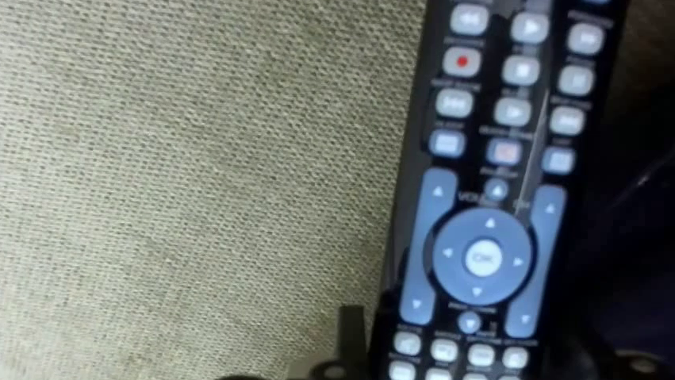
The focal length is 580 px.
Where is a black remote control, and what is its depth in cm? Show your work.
Pixel: (521, 36)
Endpoints: (396, 190), (562, 221)
Span in the image = √((562 − 396)² + (221 − 190)²) = 169 px
True span ≈ 4.2 cm
Depth = focal length × true span ÷ span in the image = 580 × 4.2 ÷ 169 = 14.4 cm
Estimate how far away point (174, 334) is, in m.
0.336
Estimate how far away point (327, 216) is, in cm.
29.6
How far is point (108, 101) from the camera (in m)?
0.272
